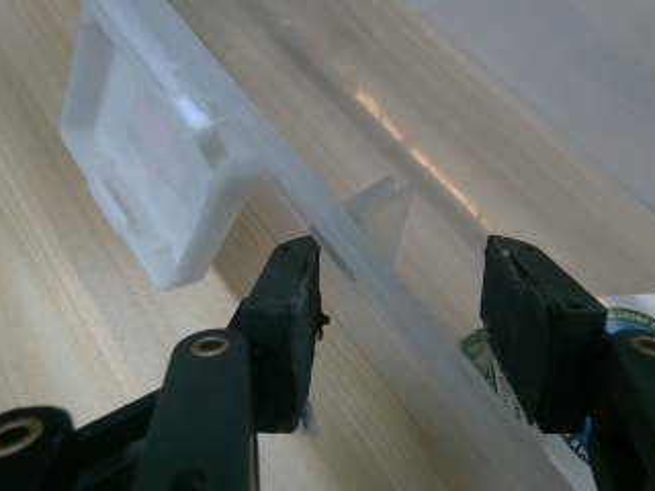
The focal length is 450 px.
Prompt: Distance between the spot at (565, 213) and the latch at (150, 174) please
A) 0.336 metres
B) 0.161 metres
Response: B) 0.161 metres

Prompt: the camera and the latch at (150, 174) more than 0.09 metres apart?
A) Yes
B) No
Response: A) Yes

Prompt: Say the depth of the spot at (215, 285).
A) 0.284 metres
B) 0.178 metres
Response: B) 0.178 metres

Prompt: If you measured straight from the spot at (170, 148) to the spot at (136, 316) with a ruler, what would you get?
A) 0.412 metres
B) 0.189 metres
C) 0.086 metres
Response: C) 0.086 metres

